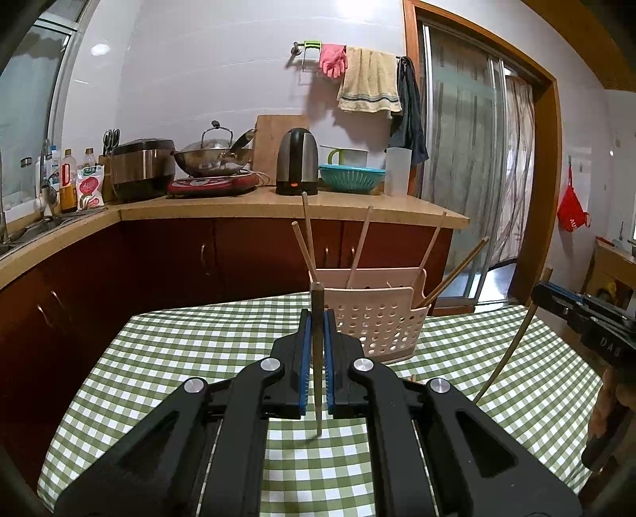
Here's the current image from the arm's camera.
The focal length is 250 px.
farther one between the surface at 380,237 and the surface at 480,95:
surface at 480,95
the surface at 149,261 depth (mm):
665
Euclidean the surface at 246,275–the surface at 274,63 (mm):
1035
